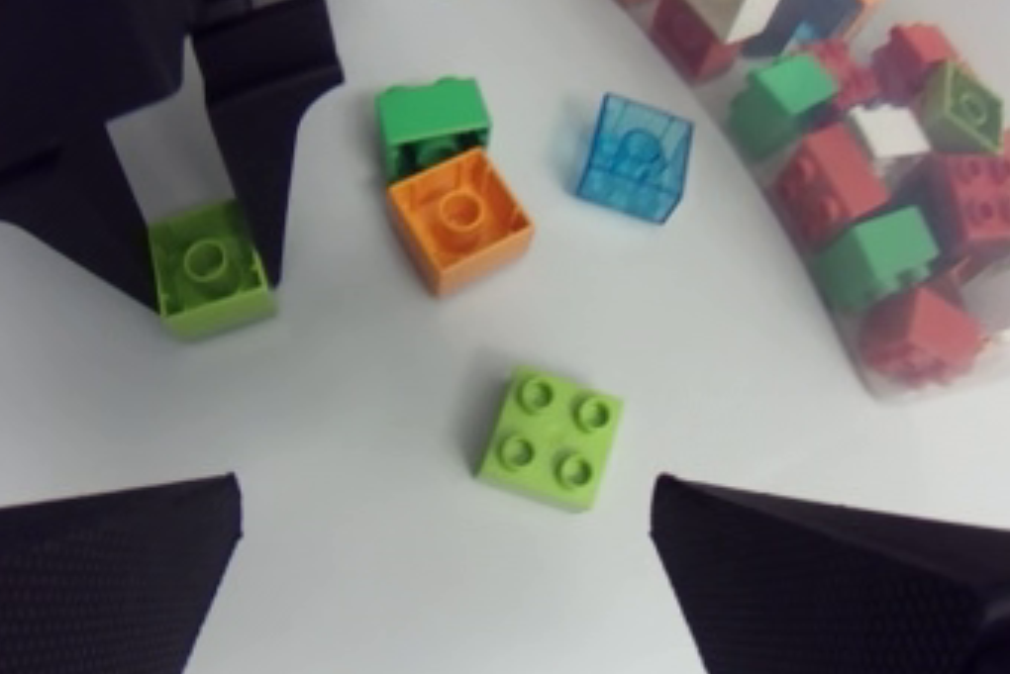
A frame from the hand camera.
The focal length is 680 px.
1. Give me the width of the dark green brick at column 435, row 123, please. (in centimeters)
3.4 cm
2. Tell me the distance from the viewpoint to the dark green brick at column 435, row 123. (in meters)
0.191 m
